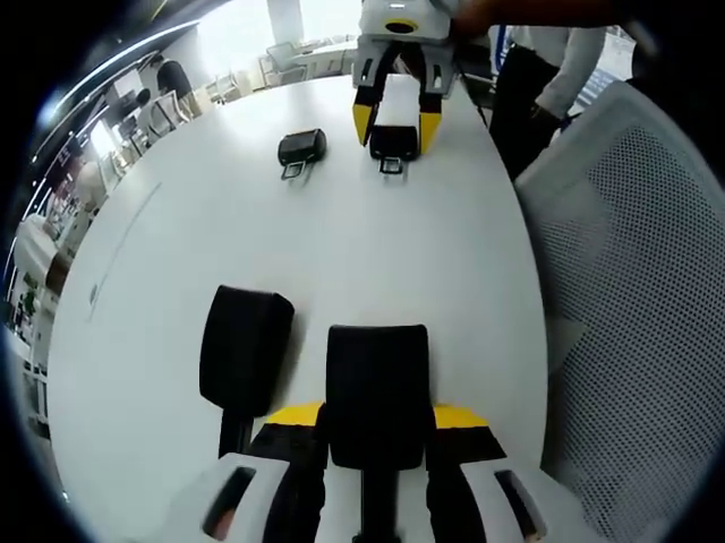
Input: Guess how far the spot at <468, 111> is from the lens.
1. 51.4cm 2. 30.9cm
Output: 2.
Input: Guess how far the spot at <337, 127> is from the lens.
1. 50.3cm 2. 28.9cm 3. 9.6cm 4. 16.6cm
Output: 2.
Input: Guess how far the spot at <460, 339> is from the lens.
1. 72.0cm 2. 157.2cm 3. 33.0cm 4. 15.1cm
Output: 4.
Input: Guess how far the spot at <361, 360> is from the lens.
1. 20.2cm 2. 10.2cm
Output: 2.
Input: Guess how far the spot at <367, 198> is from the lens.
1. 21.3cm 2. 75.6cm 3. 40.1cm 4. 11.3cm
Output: 1.
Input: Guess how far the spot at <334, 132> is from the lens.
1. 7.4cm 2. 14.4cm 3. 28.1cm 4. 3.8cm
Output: 3.
